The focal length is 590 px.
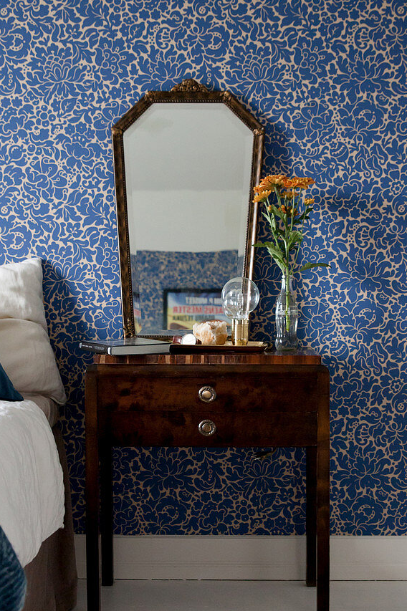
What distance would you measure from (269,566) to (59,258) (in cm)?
131

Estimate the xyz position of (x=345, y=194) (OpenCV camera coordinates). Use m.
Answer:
(0.50, -0.40, 2.10)

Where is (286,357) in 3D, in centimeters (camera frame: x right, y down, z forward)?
(24, 15, 168)

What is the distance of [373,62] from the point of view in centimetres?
210

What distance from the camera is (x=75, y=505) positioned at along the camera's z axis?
6.83ft

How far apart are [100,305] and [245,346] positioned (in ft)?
1.97

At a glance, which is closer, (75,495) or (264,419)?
(264,419)

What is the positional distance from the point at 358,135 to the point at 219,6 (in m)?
0.67

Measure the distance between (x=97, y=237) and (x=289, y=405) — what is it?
92 cm

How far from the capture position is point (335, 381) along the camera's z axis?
211cm

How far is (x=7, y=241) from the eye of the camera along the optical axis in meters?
2.09

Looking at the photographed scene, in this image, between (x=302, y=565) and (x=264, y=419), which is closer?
(x=264, y=419)

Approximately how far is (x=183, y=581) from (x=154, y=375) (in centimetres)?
83

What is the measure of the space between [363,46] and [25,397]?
65.9 inches

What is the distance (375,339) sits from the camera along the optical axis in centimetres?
210

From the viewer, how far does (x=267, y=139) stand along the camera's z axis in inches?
82.5

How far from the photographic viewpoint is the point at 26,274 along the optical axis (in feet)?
6.55

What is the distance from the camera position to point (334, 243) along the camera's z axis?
2.10 meters

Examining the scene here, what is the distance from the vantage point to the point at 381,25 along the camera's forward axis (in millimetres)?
2097

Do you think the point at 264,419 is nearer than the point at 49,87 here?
Yes

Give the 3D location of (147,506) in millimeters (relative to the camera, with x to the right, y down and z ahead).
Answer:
(-200, 715, 2071)
